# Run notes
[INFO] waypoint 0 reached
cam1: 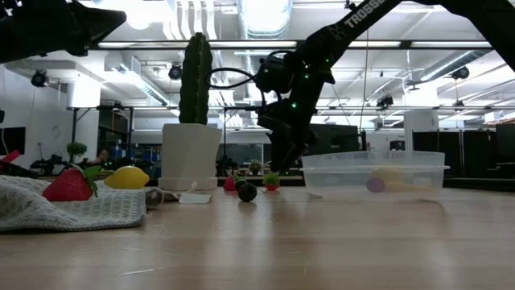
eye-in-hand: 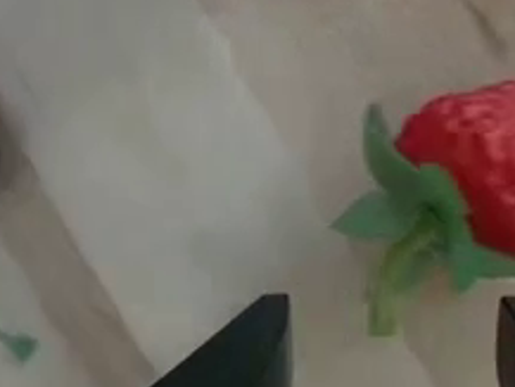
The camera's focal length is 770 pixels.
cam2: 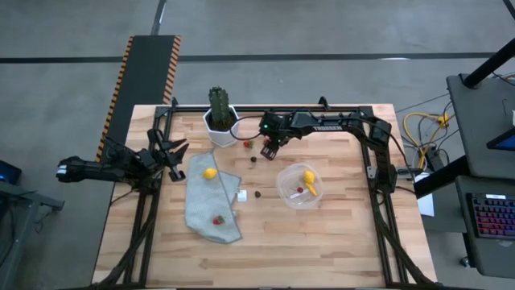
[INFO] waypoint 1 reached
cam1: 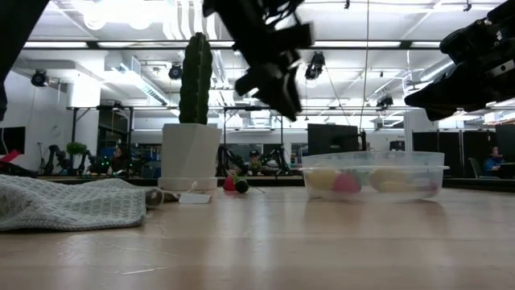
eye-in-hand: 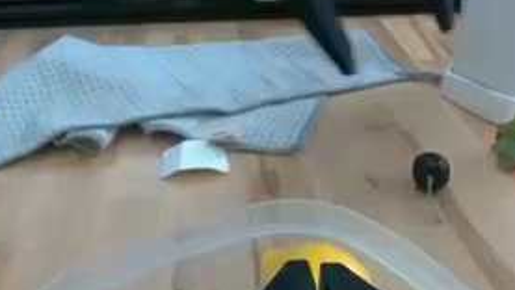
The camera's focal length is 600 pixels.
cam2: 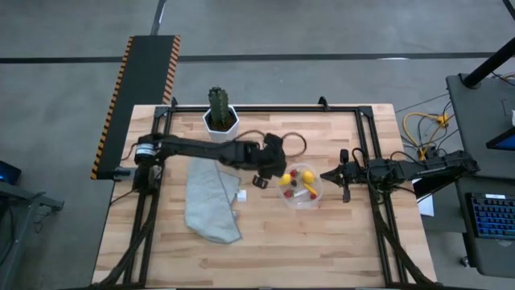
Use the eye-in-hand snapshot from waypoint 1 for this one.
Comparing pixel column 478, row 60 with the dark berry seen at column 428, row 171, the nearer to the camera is the dark berry seen at column 428, row 171.
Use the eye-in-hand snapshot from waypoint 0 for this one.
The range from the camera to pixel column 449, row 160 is 4.7 inches.
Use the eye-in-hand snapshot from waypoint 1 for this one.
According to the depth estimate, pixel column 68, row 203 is 15.1 inches from the camera.
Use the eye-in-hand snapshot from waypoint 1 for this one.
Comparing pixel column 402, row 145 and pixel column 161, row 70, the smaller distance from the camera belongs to pixel column 402, row 145.
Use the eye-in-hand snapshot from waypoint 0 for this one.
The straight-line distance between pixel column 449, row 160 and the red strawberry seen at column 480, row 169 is 0.2 inches.
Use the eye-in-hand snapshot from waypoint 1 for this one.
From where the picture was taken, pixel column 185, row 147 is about 16.9 inches away.
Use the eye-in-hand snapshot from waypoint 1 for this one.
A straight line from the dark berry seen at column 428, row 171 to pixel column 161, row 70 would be 10.7 inches long.
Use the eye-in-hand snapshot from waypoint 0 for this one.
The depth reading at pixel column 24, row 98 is 6.3 inches.
